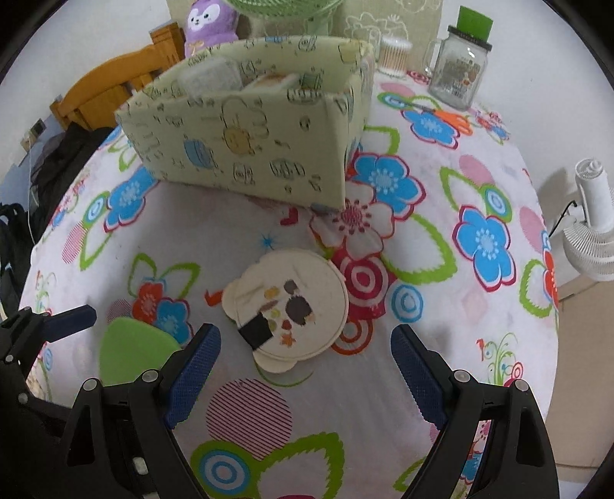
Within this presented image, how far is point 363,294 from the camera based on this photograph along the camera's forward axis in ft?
0.513

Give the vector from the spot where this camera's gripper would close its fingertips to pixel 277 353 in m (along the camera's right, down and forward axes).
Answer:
(-0.018, 0.019, 0.006)

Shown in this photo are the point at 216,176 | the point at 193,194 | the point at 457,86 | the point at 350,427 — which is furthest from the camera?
the point at 457,86

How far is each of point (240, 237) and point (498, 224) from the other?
0.245 m

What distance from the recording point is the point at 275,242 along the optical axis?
17.4 centimetres

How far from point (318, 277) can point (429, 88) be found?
37.9 cm

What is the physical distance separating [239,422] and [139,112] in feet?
0.755

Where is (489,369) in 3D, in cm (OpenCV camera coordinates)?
(14.3, 8.2, 12.7)

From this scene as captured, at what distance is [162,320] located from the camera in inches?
6.03

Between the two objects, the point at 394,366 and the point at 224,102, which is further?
the point at 394,366

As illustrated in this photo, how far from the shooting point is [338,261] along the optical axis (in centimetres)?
16.6

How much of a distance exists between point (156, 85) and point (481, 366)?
1.223ft

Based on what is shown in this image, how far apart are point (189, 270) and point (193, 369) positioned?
105 millimetres

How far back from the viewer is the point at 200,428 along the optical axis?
0.400ft

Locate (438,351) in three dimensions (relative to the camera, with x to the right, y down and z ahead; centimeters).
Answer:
(9.3, 6.1, 13.8)

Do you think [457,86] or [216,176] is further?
[457,86]

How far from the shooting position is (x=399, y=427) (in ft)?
0.391

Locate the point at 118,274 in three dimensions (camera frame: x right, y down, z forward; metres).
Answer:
(-0.174, 0.011, 0.170)

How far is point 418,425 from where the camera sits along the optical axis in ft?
0.387

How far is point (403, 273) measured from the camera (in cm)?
16.1

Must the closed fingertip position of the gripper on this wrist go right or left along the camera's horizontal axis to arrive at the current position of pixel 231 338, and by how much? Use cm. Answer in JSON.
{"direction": "left", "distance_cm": 5.1}

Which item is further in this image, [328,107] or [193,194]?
[193,194]

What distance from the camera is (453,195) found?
0.618ft

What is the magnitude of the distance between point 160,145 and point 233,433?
0.723 ft

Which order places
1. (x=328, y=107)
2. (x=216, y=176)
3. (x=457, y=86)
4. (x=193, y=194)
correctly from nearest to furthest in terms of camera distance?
(x=328, y=107), (x=216, y=176), (x=193, y=194), (x=457, y=86)

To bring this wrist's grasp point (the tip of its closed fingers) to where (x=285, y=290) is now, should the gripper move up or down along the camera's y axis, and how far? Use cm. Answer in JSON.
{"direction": "up", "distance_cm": 1.9}

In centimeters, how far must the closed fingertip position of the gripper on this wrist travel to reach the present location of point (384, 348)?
5.6
